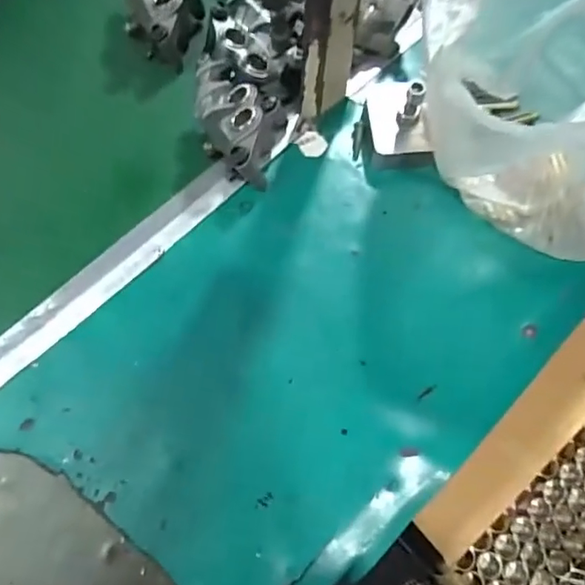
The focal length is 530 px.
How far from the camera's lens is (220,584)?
1.202 ft

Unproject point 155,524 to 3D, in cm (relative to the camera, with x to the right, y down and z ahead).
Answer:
(-10.2, 17.3, 38.0)

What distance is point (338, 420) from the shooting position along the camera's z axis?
0.414 meters

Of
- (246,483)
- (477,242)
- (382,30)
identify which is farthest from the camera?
(382,30)

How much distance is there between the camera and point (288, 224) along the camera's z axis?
479 mm

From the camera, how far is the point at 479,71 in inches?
18.96

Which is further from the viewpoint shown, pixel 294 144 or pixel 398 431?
pixel 294 144

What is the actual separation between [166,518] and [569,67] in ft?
1.583

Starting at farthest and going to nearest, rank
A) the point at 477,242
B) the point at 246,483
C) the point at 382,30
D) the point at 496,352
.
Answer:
the point at 382,30 > the point at 477,242 > the point at 496,352 > the point at 246,483

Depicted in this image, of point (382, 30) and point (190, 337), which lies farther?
point (382, 30)

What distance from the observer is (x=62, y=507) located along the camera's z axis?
38.4 cm

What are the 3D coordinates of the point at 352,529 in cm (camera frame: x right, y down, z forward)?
(4.4, 17.6, 38.2)

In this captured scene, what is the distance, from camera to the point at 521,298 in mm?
453

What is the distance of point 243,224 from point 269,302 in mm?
80

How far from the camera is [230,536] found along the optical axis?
378mm

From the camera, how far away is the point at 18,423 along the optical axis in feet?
1.332

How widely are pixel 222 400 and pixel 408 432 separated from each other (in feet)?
0.483

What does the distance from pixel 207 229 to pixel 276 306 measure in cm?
9.7

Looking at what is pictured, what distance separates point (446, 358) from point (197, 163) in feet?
0.965

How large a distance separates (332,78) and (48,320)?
31.9 centimetres

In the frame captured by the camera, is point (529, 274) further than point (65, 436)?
Yes

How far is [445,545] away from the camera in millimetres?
471

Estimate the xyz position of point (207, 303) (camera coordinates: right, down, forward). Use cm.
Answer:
(-7.1, 0.9, 43.9)
